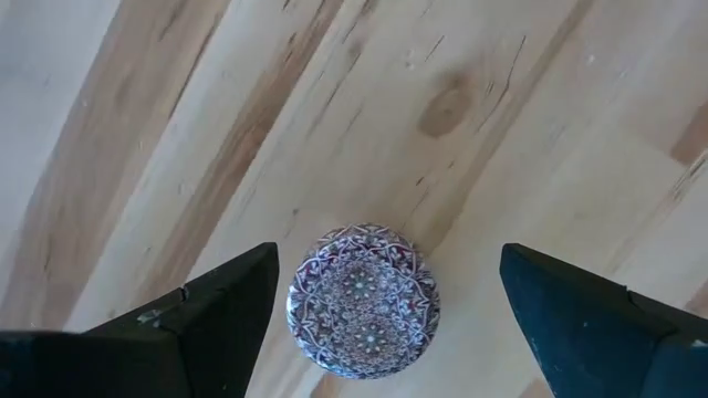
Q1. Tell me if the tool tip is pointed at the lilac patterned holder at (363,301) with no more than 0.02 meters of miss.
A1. No.

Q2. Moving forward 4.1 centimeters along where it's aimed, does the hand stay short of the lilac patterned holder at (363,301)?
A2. No.

